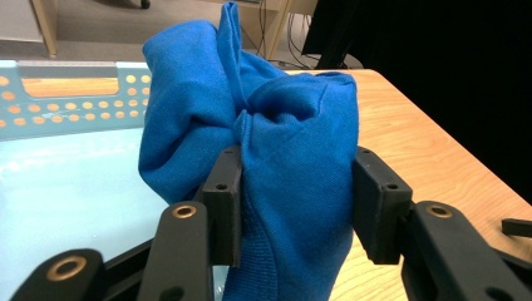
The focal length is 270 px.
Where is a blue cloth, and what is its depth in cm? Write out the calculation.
Pixel: (227, 102)
Endpoints: (141, 148), (354, 155)
Size in pixels = √((354 − 141)² + (155 − 148)²) = 213 px
True size ≈ 7.6 cm
Distance = focal length × true size / size in pixels = 270 × 7.6 / 213 = 9.6 cm
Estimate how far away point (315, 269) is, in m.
0.085
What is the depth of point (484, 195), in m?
0.455
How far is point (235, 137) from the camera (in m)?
0.095
